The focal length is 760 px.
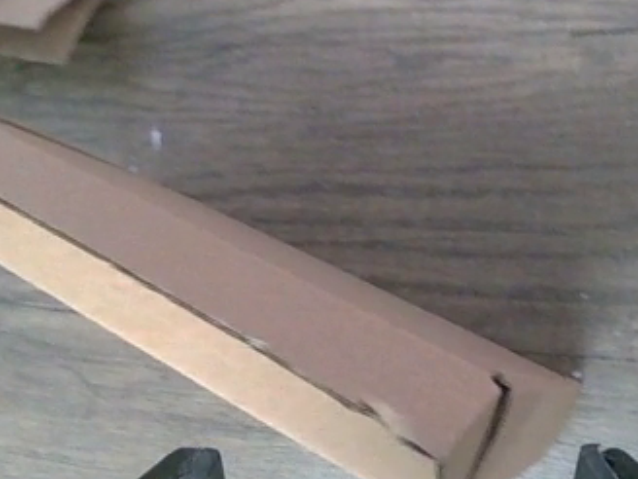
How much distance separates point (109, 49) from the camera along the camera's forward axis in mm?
375

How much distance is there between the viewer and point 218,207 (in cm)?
33.7

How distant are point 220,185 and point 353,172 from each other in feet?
0.204

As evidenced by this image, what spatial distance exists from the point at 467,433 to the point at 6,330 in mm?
297

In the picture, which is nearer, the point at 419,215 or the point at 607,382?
the point at 607,382

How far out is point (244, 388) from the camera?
15.3 cm

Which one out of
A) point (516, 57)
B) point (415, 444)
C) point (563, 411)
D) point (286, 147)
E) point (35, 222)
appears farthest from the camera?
point (286, 147)

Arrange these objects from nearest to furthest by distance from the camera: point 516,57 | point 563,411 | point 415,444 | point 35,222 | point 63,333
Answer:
point 415,444, point 35,222, point 563,411, point 516,57, point 63,333

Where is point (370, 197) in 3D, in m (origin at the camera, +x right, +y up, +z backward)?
(0.021, 0.017, -0.308)

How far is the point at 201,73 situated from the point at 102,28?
65 mm

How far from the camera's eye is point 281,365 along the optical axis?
0.142 m

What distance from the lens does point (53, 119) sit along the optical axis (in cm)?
38.2

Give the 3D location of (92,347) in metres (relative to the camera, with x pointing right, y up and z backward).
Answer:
(-0.101, -0.048, -0.352)

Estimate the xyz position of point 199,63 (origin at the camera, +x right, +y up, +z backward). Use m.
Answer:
(-0.054, 0.081, -0.353)

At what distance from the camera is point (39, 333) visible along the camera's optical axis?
36.5 centimetres

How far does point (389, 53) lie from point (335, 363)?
0.659 ft

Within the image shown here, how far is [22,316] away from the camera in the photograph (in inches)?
14.59

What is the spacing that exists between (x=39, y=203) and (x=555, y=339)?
0.588 ft

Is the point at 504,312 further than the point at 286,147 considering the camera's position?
No

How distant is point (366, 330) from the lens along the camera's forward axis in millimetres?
156

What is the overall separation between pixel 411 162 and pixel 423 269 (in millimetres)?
44

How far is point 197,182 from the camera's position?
344 millimetres
